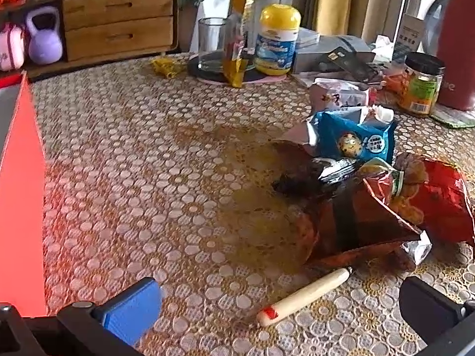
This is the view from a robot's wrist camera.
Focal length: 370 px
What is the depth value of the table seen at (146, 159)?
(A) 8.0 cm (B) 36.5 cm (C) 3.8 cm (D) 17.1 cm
B
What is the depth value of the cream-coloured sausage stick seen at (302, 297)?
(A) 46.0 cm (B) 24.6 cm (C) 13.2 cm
B
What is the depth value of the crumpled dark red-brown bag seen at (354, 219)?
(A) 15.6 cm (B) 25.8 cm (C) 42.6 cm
B
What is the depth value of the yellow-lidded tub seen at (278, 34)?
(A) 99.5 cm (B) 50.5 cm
B
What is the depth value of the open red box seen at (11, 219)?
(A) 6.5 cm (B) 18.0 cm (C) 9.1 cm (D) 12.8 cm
B
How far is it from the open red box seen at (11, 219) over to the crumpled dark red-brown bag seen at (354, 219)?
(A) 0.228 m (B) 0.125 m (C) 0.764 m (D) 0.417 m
A
